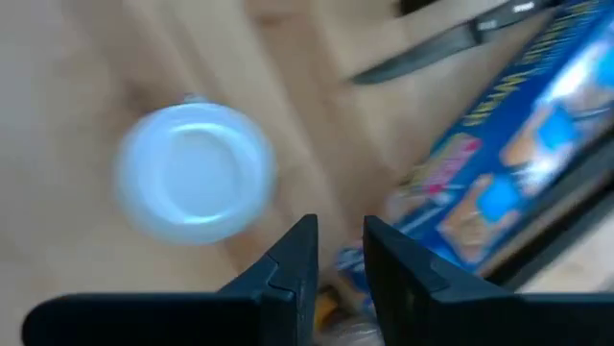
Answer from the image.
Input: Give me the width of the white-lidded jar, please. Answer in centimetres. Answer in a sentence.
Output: I'd say 10 centimeters.
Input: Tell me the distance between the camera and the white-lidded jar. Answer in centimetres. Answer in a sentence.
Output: That's 20 centimeters.
